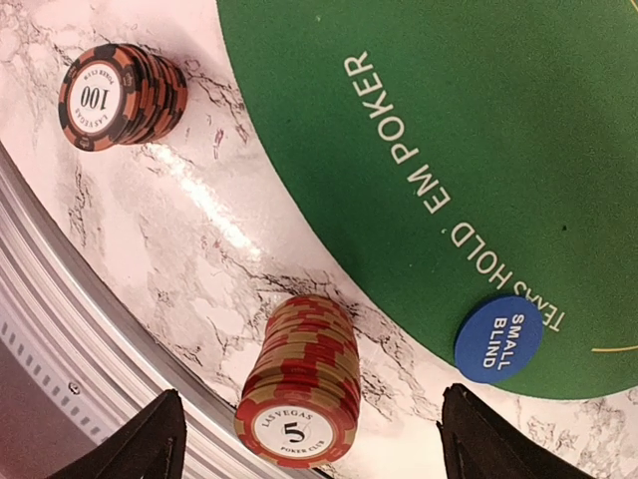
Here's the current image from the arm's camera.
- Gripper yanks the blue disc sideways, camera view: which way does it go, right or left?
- left
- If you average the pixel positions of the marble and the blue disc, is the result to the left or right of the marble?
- right
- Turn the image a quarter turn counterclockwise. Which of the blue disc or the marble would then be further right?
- the blue disc
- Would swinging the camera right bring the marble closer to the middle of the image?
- no
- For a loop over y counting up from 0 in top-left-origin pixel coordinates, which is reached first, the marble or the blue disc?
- the marble
